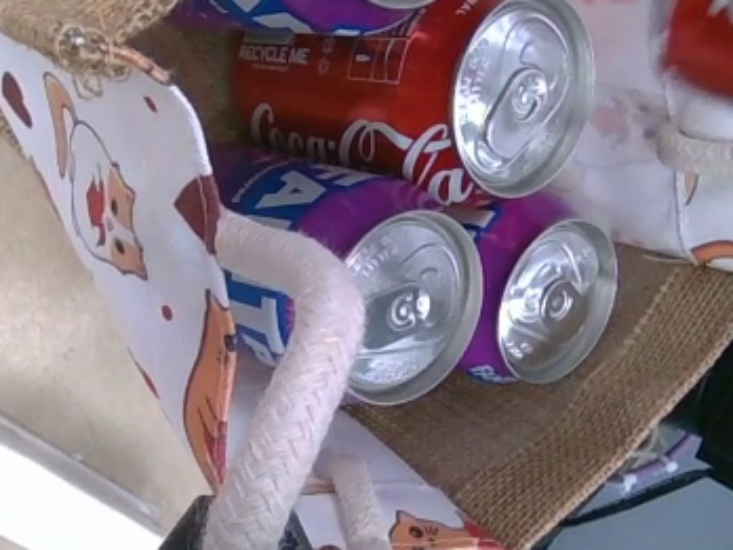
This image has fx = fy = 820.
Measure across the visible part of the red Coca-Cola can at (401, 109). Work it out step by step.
Real size ≈ 10.2 cm
Edge pixels: (269, 147), (590, 57)
Size in pixels = √((590 - 269)² + (147 - 57)²) = 333 px
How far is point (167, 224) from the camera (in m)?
0.15
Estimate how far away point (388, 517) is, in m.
0.22
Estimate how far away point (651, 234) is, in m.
0.27
